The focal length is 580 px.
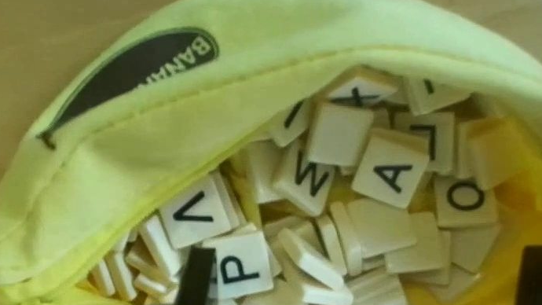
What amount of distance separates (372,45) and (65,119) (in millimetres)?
78

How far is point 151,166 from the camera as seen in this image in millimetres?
146

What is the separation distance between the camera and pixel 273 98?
0.142 meters

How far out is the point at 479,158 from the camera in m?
0.181

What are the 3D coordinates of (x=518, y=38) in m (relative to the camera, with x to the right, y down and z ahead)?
(0.081, -0.037, 0.193)

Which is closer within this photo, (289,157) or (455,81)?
(455,81)

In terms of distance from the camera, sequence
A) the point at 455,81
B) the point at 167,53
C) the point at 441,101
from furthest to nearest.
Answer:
the point at 441,101
the point at 167,53
the point at 455,81

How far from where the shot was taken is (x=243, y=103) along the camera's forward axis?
5.61 inches

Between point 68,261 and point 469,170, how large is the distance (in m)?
0.123

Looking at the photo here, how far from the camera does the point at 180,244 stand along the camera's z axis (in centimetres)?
17.3

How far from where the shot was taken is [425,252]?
183 mm

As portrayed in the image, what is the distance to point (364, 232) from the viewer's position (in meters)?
0.182

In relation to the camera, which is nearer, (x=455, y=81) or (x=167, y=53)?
(x=455, y=81)

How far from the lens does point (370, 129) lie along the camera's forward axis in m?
0.179

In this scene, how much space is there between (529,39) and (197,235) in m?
0.125

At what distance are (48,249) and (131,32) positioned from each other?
6.6 cm

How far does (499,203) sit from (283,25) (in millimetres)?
95

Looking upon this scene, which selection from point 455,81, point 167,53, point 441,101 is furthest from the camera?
point 441,101

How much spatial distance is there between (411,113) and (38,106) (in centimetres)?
11.6

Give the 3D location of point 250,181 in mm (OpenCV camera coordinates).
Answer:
(-6, 9, 175)

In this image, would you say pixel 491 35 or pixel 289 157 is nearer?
pixel 491 35

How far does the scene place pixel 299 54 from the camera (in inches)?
5.32

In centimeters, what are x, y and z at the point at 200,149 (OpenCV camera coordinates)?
(-1.8, -0.1, 14.7)
